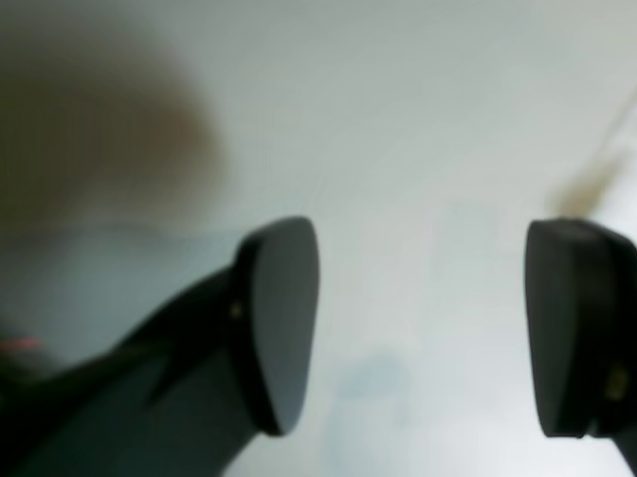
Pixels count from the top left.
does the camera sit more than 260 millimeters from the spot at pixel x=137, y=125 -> No.
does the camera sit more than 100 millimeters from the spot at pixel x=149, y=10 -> Yes.
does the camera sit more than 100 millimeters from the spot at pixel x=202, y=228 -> Yes.
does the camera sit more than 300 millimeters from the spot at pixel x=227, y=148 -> No.
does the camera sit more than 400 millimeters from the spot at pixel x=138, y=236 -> No.
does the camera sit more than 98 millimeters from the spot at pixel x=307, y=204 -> Yes.
